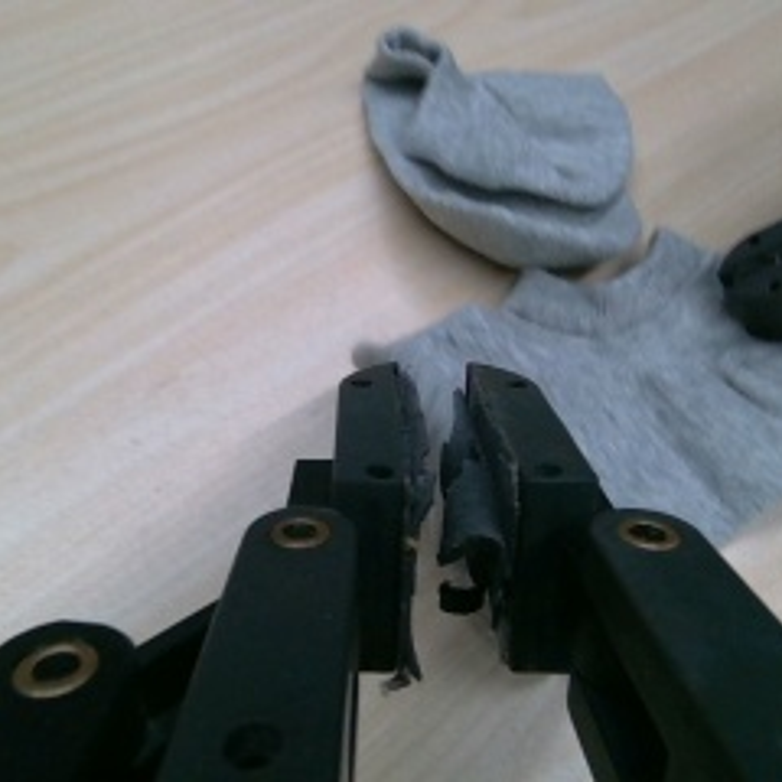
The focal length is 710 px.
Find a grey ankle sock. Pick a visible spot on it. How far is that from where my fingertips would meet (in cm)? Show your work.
Where the fingertips would meet: pixel (431, 438), depth ≈ 11.4 cm
Grey ankle sock: pixel (503, 144), depth ≈ 19.5 cm
Forward = object depth - fingertip depth = 19.5 - 11.4 = 8.1 cm
Right of the fingertips ≈ 2.7 cm
Down from the fingertips ≈ -7.6 cm
Straight-line distance = √(forward² + right² + down²) = √(8.1² + 2.7² + (-7.6)²) = 11.4 cm
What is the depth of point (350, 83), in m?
0.235
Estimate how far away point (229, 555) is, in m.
0.148
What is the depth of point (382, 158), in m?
0.217
